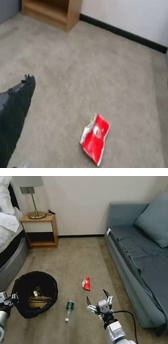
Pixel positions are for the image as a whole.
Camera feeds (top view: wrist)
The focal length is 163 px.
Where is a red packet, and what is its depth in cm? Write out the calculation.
Pixel: (94, 137)
Endpoints: (81, 135), (104, 141)
Size in pixels = sqrt((104 - 81)^2 + (141 - 135)^2) = 24 px
Actual size ≈ 8.8 cm
Distance = focal length * actual size / size in pixels = 163 * 8.8 / 24 = 59.8 cm
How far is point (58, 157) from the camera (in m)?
0.545
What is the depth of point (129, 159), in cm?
60.6
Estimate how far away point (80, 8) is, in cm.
148.2
